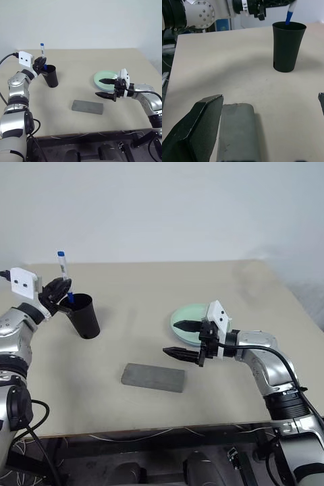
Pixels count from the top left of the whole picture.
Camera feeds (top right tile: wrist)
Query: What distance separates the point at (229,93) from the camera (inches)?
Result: 12.6 inches
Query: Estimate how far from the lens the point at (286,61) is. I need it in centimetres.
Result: 34.9 centimetres
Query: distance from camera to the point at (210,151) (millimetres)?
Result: 79 millimetres
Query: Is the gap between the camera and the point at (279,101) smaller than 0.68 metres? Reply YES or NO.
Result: YES
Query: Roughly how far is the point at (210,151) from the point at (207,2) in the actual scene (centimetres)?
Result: 29.1 centimetres
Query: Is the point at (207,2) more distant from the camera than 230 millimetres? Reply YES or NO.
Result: YES
